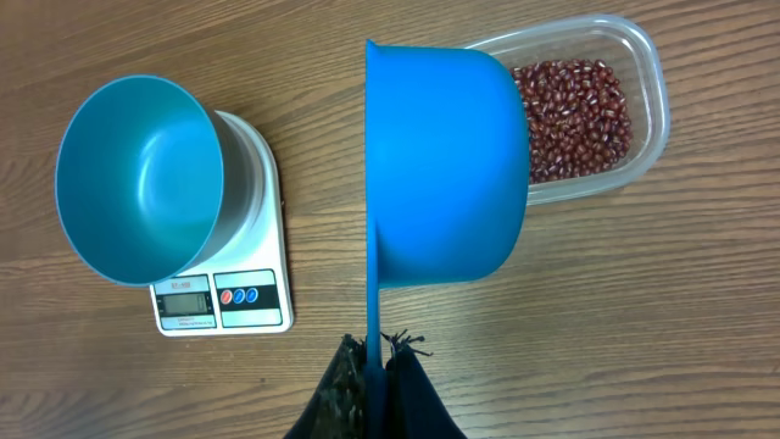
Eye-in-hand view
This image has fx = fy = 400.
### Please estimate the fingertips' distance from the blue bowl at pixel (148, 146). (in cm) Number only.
37.8

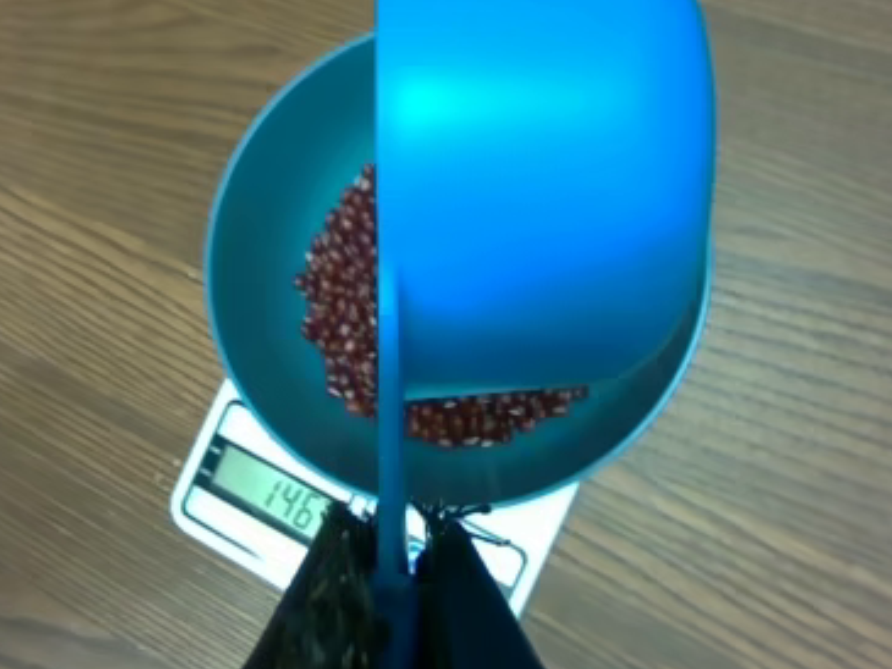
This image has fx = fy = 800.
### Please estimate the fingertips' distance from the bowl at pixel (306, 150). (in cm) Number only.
23.1

